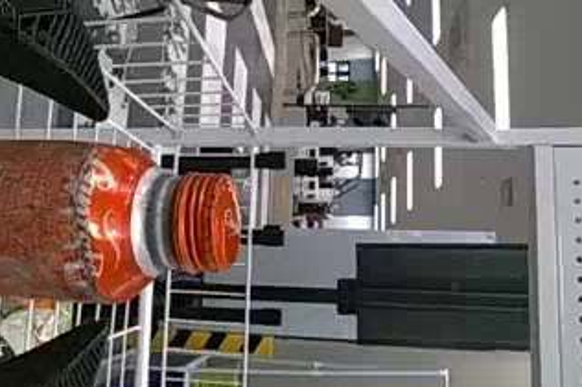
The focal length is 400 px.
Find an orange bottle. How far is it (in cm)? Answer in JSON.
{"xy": [67, 222], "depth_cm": 13.0}
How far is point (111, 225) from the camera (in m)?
0.13
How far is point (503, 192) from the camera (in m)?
3.87
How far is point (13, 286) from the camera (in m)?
0.14
